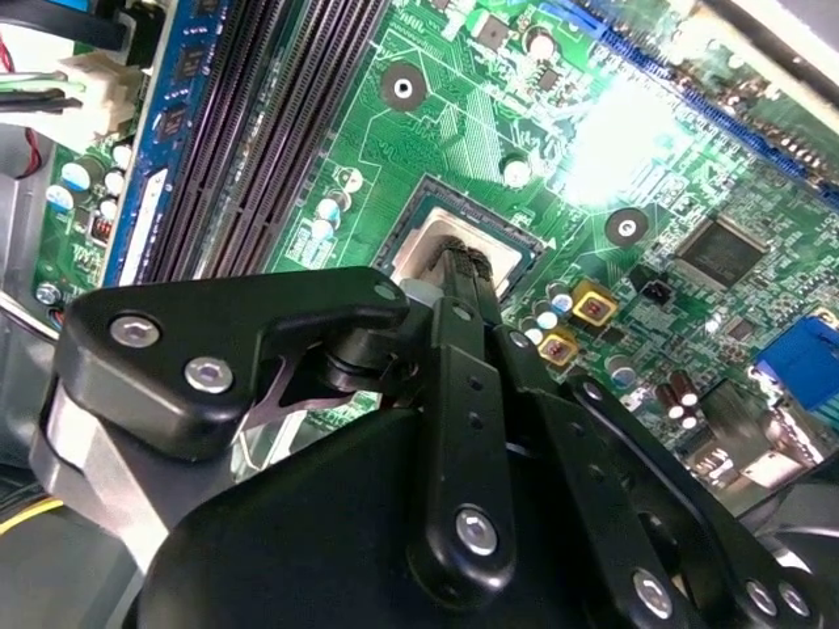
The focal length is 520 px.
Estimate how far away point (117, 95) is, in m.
0.127
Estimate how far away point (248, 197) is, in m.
0.150
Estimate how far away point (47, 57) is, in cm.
13.6
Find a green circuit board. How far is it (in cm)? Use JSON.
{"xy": [610, 140], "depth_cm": 14.0}
